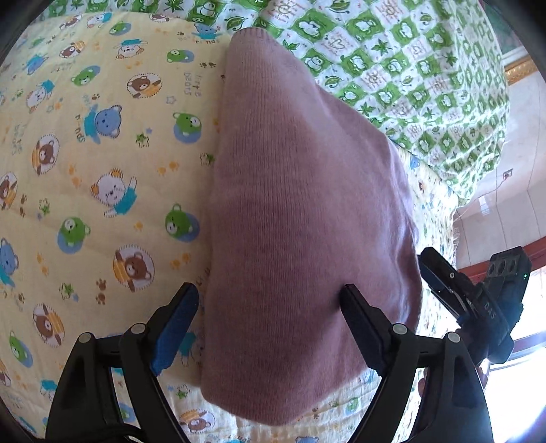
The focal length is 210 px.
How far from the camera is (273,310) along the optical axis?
105mm

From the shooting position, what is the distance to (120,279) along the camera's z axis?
0.12m

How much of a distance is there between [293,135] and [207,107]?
0.10 meters

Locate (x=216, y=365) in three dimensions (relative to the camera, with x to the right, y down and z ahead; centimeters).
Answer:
(-3.3, 8.6, 10.8)

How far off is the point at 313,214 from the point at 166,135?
131mm

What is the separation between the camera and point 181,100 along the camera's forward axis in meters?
0.15

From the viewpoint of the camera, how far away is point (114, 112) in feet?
0.38

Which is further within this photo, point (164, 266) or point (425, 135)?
point (425, 135)

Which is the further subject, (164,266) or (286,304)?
(164,266)

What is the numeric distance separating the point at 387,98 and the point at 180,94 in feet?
1.04

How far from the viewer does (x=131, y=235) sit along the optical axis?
0.13m

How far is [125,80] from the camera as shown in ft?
0.39

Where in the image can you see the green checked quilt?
[410,68]

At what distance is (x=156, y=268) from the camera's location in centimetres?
13.6

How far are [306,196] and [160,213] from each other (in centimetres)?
10.6

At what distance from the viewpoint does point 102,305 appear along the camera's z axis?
0.11 meters

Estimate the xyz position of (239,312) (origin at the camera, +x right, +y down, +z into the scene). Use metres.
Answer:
(-0.017, 0.046, 0.108)

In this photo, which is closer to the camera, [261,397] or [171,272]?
[261,397]
